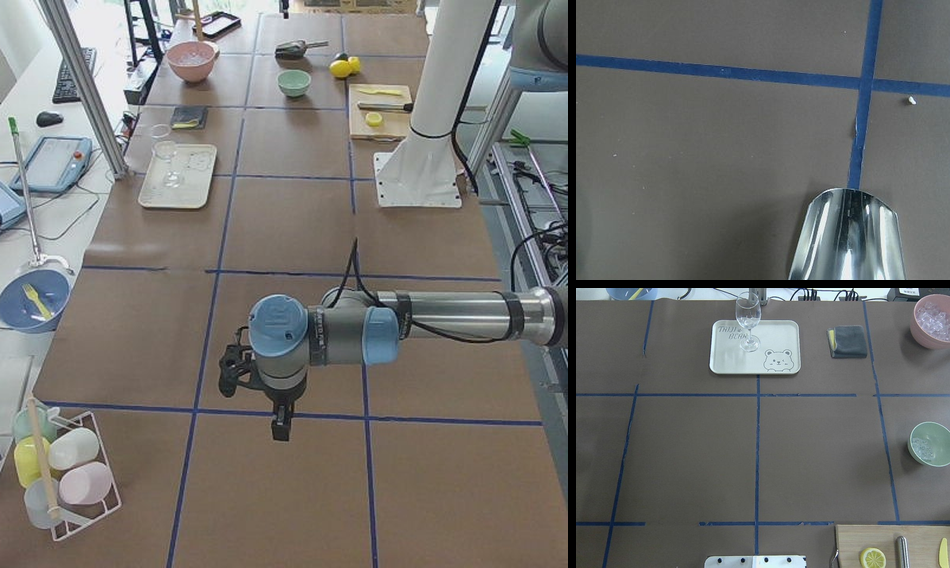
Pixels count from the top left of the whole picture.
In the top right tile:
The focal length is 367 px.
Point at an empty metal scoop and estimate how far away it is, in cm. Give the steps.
Position in the image: (847, 279)
Edges: (790, 270), (904, 270)
Span in pixels = 904 - 790 = 114 px
Real span: about 9.3 cm
Distance = focal length * real span / span in pixels = 367 * 9.3 / 114 = 29.9 cm
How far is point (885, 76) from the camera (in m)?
0.306
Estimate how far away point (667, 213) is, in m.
0.334
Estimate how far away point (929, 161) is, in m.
0.306
